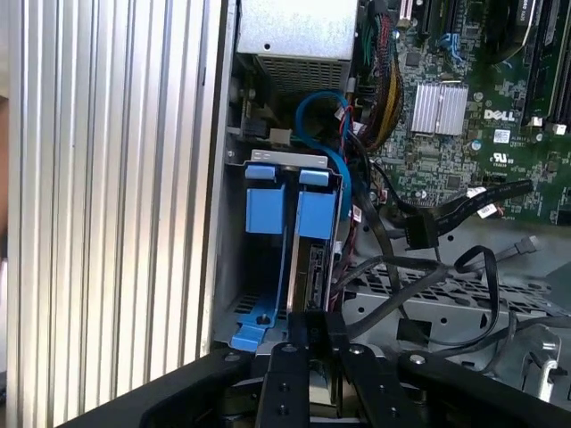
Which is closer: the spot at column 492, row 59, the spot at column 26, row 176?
The spot at column 492, row 59 is in front.
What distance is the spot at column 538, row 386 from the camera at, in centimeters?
It's 20.2 centimeters away.
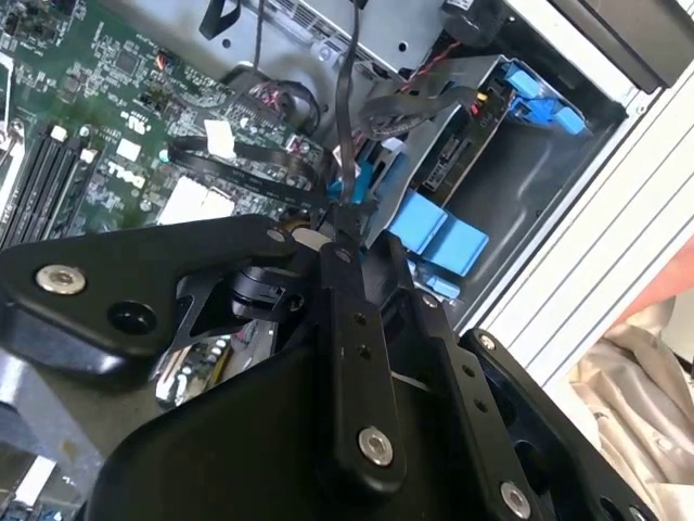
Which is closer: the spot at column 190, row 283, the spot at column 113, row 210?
The spot at column 190, row 283 is in front.
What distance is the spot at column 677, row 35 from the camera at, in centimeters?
It's 18.7 centimeters away.
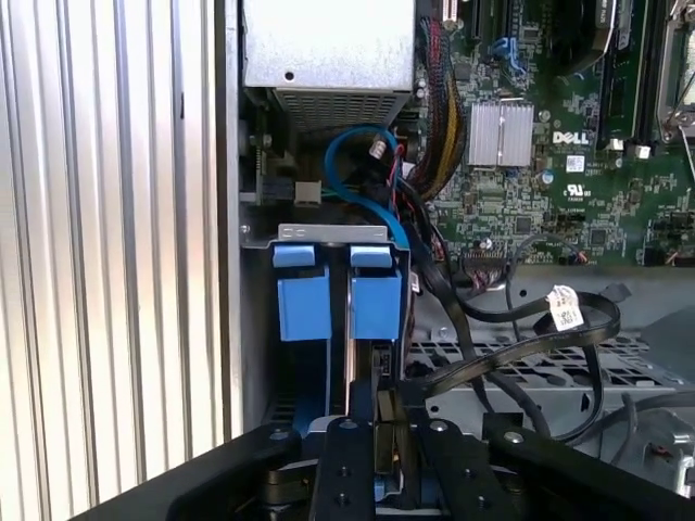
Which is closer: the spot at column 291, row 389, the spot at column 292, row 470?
The spot at column 292, row 470 is in front.
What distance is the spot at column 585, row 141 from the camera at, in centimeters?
It's 30.5 centimeters away.
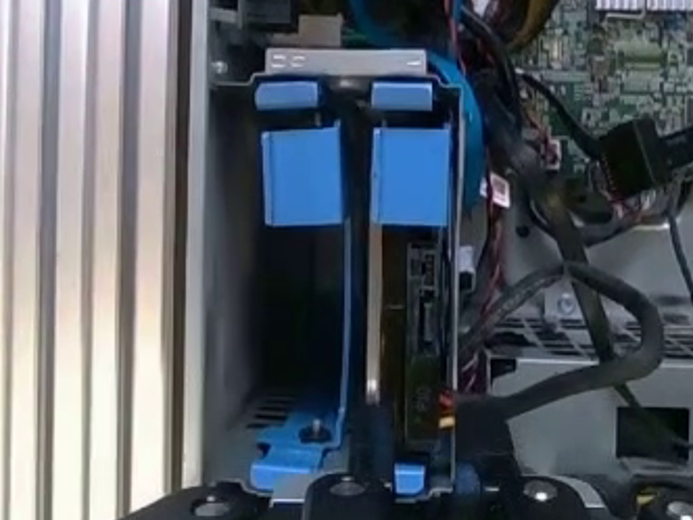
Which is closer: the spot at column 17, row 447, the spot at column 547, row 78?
The spot at column 547, row 78 is in front.
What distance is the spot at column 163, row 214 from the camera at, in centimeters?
It's 39.3 centimeters away.
